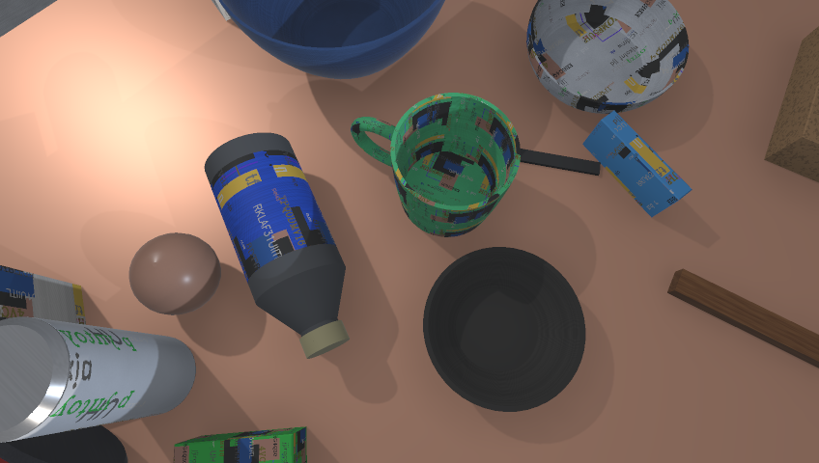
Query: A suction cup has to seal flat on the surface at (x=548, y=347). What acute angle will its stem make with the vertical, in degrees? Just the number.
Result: 50
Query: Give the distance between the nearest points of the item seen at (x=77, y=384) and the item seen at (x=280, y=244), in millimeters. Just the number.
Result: 60
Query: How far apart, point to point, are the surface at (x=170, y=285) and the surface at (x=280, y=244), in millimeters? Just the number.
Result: 76
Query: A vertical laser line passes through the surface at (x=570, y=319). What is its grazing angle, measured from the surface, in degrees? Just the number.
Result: 35
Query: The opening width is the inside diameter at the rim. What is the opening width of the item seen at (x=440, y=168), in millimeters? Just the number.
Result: 78
